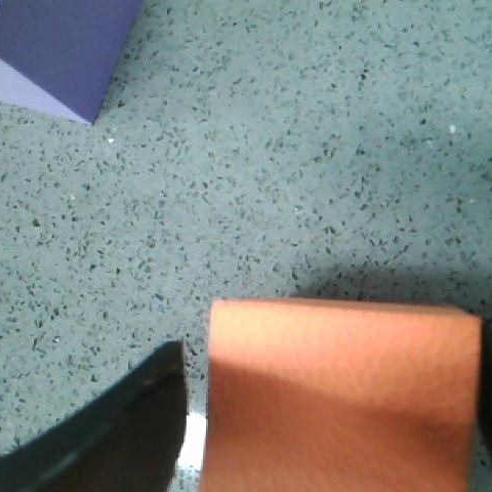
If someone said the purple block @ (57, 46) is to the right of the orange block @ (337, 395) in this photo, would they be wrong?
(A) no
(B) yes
(B) yes
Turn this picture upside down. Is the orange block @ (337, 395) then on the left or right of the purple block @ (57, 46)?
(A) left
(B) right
(A) left
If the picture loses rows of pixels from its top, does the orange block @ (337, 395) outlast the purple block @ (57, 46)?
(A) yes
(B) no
(A) yes
